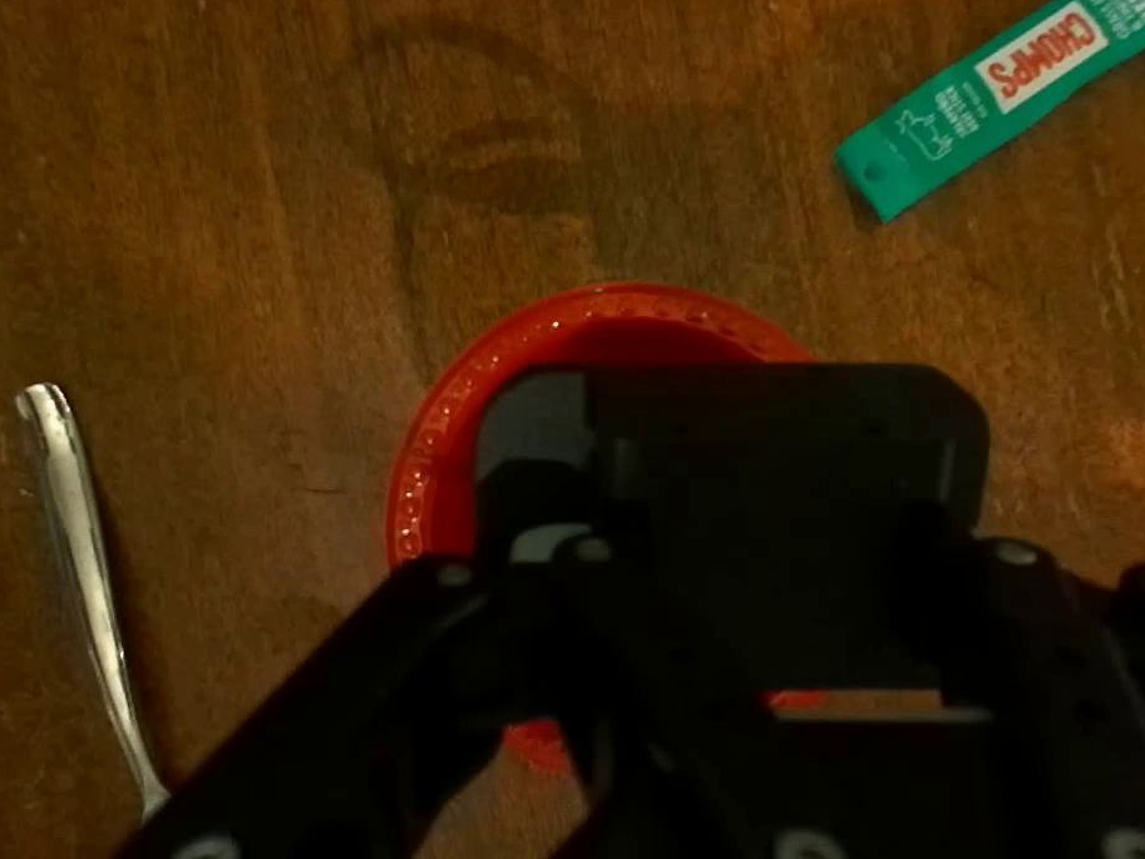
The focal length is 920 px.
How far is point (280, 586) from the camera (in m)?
0.315
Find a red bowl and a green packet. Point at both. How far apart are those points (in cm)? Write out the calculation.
Red bowl: at (626, 324), depth ≈ 27.5 cm
Green packet: at (1134, 1), depth ≈ 33.1 cm
Gap in the image plane ≈ 22.2 cm
Depth gap = 33.1 − 27.5 = 5.6 cm
Straight-line distance = √(gap in the image plane² + depth gap²) = √(22.2² + 5.6²) = 22.9 cm
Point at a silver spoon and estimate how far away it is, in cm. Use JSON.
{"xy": [58, 455], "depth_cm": 31.1}
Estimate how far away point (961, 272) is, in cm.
33.6
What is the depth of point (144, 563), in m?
0.313
